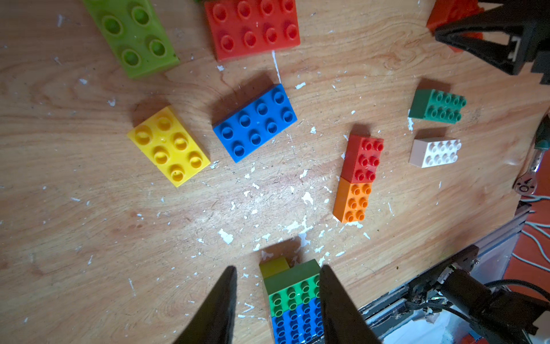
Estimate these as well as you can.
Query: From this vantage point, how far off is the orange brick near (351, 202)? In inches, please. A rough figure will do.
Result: The depth of the orange brick near (351, 202) is 9 in.
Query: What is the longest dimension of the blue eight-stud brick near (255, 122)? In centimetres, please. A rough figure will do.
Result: The overall length of the blue eight-stud brick near (255, 122) works out to 6 cm.
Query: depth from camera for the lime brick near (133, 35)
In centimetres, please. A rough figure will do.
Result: The lime brick near (133, 35) is at a depth of 11 cm.
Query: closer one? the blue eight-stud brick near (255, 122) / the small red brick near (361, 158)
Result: Between the small red brick near (361, 158) and the blue eight-stud brick near (255, 122), the nearer to the camera turns out to be the blue eight-stud brick.
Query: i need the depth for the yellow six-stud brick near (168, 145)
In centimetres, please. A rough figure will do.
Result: In camera coordinates, the yellow six-stud brick near (168, 145) has a depth of 14 cm.
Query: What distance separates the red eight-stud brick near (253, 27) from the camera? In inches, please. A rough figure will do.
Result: The red eight-stud brick near (253, 27) lies at roughly 5 in from the camera.
